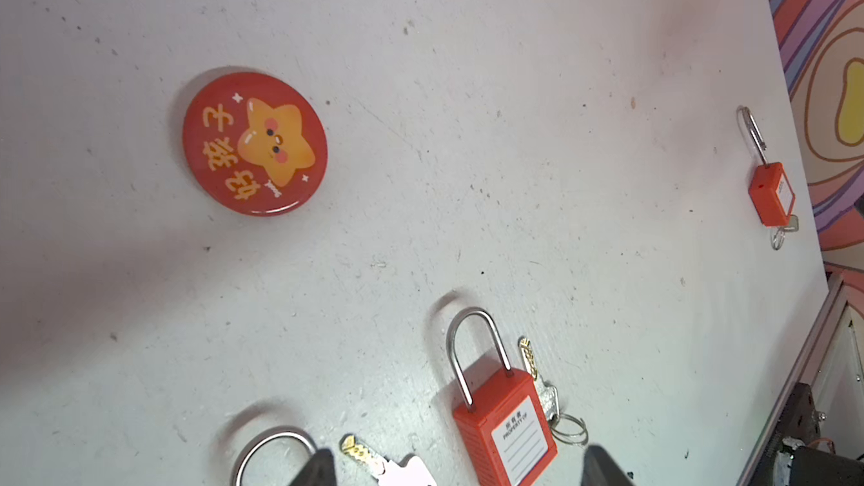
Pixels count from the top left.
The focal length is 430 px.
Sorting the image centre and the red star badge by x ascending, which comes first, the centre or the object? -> the object
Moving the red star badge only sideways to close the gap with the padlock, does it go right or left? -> right
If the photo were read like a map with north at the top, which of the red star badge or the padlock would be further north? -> the red star badge
